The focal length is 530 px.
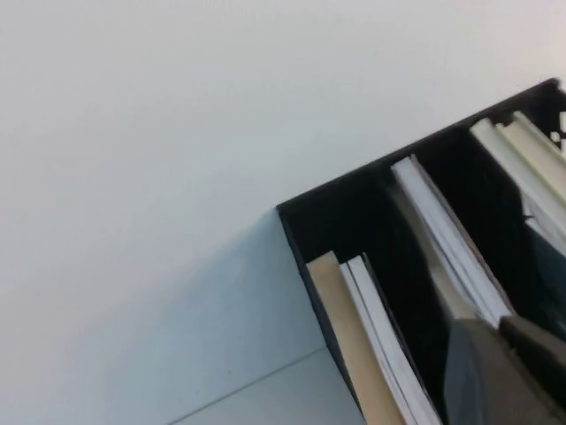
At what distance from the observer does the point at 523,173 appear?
0.395m

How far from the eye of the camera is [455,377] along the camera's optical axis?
0.349 feet

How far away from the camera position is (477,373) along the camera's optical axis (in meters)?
0.088

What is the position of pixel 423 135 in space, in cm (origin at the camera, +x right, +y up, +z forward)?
(12.4, 7.2, 46.2)

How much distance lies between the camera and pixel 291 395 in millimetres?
655

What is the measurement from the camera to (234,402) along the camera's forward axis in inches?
26.11

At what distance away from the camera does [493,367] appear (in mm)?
87

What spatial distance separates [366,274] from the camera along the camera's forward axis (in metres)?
0.431

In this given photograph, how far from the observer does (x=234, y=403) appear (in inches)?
26.11

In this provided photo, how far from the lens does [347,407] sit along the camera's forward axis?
633 mm
